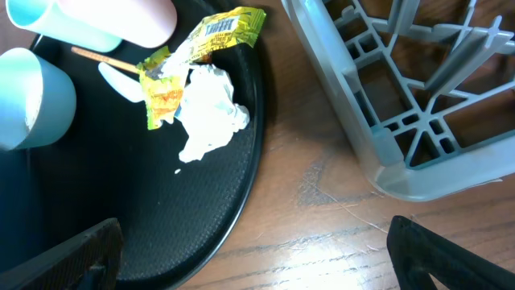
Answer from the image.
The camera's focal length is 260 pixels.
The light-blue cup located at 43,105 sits 29.3 centimetres from the gripper's fingertips.
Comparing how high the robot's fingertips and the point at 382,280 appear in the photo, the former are higher.
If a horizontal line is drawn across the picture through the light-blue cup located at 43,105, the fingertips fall below it.
